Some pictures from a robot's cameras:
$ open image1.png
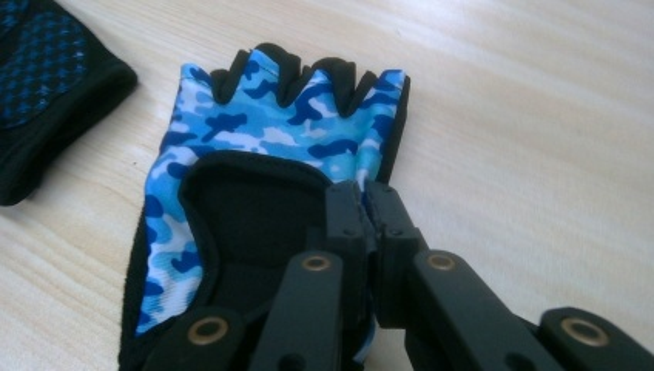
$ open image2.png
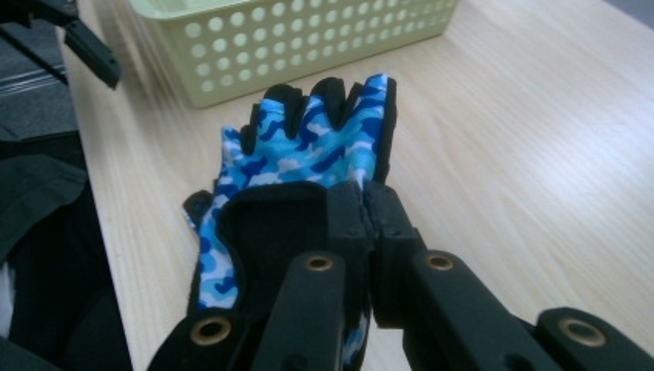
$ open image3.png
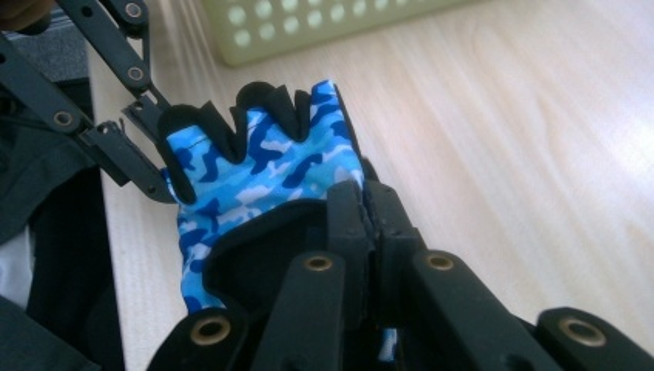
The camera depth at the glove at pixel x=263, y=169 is 10.5 cm.
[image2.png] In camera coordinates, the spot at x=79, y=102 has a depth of 26.3 cm.
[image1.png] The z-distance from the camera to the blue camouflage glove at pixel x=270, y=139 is 11.4 cm.
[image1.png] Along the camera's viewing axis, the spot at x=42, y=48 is 13.7 cm out.
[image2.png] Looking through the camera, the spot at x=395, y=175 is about 24.8 cm away.
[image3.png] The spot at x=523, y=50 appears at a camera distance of 22.7 cm.
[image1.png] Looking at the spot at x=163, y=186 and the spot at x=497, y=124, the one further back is the spot at x=497, y=124.
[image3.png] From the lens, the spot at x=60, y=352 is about 22.3 cm away.
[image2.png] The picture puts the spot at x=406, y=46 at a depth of 33.5 cm.
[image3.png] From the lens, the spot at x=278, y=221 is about 9.7 cm away.
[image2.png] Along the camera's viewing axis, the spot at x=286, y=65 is 27.3 cm out.
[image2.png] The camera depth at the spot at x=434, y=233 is 22.5 cm.
